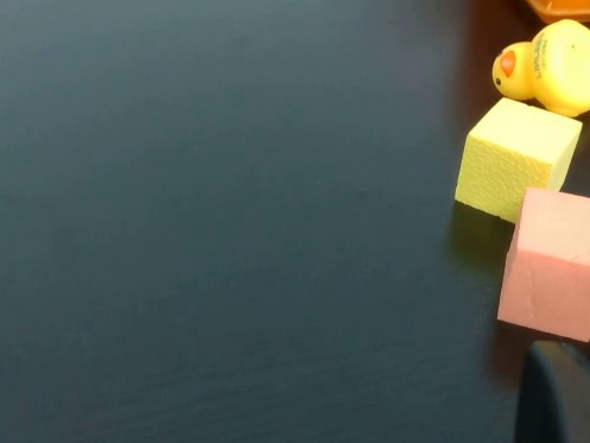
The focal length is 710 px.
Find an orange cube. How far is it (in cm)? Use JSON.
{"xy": [564, 263], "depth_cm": 22.5}
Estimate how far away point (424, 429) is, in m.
0.216
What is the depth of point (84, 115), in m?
0.350
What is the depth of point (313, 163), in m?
0.317
